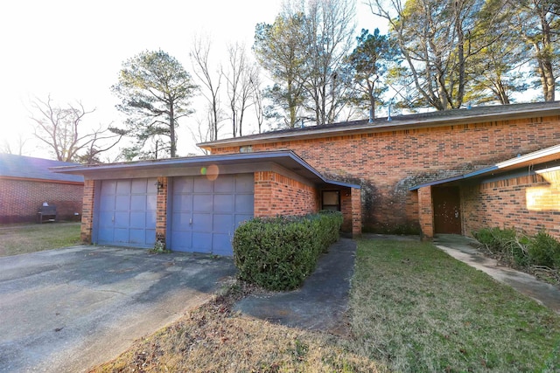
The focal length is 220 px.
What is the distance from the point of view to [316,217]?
5.79m

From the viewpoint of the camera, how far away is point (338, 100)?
19422mm

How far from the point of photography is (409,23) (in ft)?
52.0

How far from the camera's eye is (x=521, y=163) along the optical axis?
5.70m

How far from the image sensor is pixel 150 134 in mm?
18672

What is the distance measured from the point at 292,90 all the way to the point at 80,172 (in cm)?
1639

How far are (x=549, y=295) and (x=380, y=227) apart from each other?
22.9 feet

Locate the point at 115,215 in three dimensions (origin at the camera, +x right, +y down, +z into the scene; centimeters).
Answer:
(-558, 98, 764)

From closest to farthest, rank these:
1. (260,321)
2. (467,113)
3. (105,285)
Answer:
(260,321) < (105,285) < (467,113)

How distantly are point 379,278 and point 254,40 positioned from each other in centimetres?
2064

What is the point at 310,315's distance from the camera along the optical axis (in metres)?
2.90

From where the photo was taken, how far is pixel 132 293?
3678 mm

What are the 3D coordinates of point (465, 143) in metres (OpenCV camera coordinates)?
(8.05, -1.86, 9.77)

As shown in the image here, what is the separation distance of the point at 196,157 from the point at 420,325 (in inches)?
201

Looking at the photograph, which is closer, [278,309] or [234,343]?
[234,343]

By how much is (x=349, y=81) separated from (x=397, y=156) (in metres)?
10.9

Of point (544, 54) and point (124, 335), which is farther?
point (544, 54)

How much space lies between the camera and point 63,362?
204cm

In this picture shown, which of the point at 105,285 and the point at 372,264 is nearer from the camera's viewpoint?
the point at 105,285

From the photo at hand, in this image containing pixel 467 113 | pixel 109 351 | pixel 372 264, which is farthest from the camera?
pixel 467 113

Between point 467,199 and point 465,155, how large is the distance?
1.92m

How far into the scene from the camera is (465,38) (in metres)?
15.0

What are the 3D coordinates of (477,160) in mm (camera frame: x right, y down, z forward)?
(8395, -1117, 9562)
